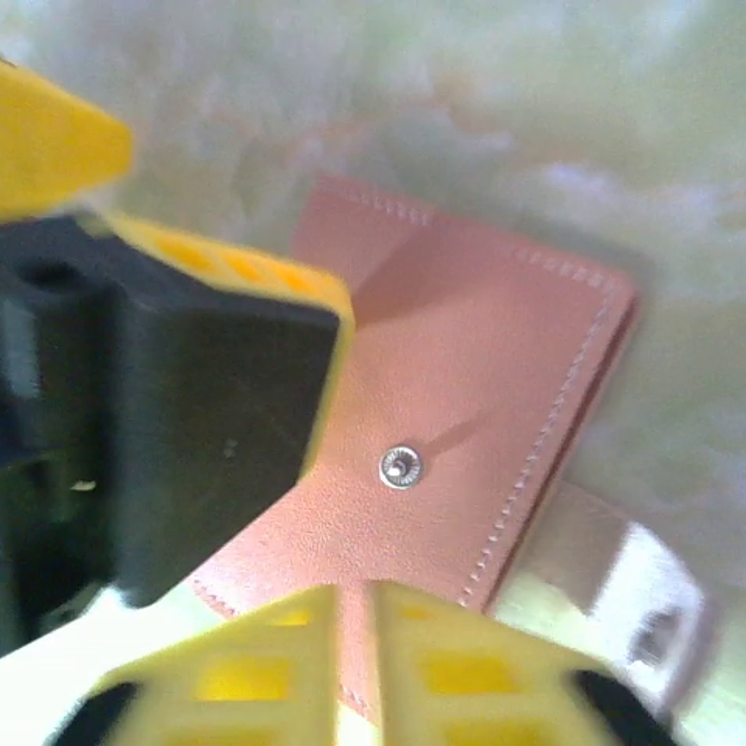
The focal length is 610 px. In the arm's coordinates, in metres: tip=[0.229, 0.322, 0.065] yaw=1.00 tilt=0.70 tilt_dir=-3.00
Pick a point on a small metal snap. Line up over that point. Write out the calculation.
Small metal snap: pixel (401, 467)
Where the gripper would land: (451, 552)
Error right in the image: about -0.011 m
Error up in the image: about 0.019 m
Image right, in the arm's axes = (cos(yaw), sin(yaw)) = (cos(1.00), sin(1.00)) = (0.540, 0.841)
Image up, in the arm's axes = (-sin(yaw), cos(yaw)) = (-0.841, 0.540)
Move = error right * image right + error up * image up = -0.011 * (0.540, 0.841) + 0.019 * (-0.841, 0.540) = (-0.022, 0.001) m
Goal = tip + move = (0.229, 0.322) + (-0.022, 0.001) = (0.207, 0.323) m
Length of the move = sqrt((-0.022)^2 + 0.001^2) = 0.022 m
Lined up before the move (within 0.02 m)? 0.022 >= 0.02, so no
